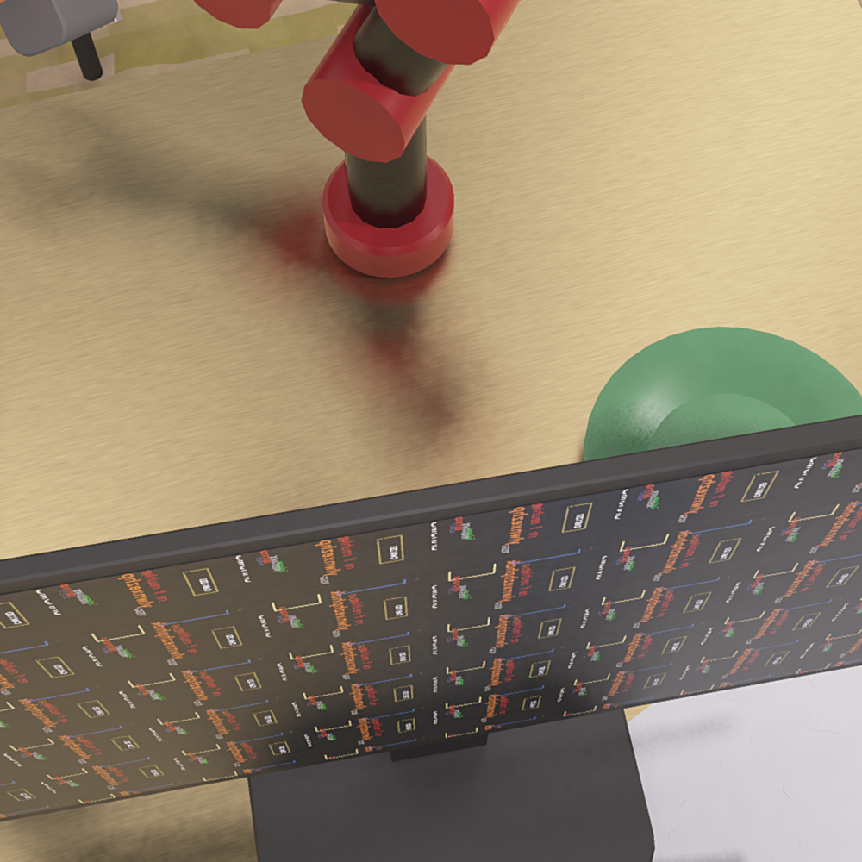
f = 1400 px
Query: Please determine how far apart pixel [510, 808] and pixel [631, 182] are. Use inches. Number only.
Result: 17.3
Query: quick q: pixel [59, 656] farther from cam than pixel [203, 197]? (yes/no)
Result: no
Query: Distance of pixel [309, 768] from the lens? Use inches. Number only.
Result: 31.5
